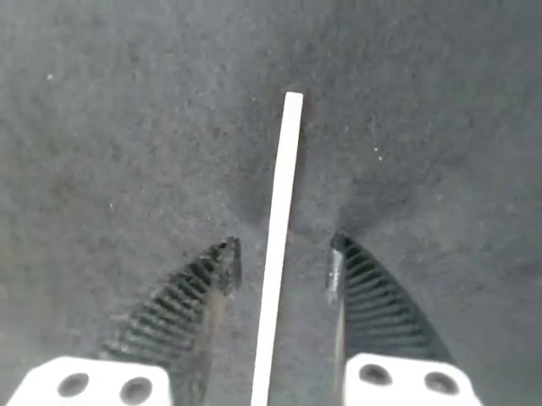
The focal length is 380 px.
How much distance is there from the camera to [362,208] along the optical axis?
0.124 meters

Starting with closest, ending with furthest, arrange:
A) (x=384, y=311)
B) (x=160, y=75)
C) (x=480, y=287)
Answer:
(x=384, y=311), (x=160, y=75), (x=480, y=287)

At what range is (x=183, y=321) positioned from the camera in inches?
3.51

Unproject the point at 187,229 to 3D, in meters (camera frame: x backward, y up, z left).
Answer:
(-0.133, -0.011, 0.027)

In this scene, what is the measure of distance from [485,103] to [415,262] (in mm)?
55

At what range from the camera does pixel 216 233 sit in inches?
5.28

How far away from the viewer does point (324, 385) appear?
16.0 centimetres

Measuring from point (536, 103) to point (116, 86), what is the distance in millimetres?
121

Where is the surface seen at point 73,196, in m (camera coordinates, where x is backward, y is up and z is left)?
(-0.131, 0.000, 0.066)

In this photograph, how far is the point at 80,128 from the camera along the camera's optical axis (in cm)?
12.2

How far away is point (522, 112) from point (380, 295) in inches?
2.63

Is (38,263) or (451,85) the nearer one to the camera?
(451,85)

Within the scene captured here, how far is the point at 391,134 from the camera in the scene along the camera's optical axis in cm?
11.4

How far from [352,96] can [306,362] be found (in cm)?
10.6

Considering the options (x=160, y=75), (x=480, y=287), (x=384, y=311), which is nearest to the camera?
(x=384, y=311)

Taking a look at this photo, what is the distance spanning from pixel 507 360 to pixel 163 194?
0.469ft

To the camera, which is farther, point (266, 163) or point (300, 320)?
point (300, 320)

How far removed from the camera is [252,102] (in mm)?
115

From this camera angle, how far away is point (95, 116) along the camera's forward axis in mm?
120

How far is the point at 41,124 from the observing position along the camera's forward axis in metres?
0.122

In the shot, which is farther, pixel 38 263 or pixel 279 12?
pixel 38 263

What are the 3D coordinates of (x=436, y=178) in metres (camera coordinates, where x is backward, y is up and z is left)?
(-0.119, 0.006, -0.052)

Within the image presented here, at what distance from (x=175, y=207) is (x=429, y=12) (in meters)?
0.094
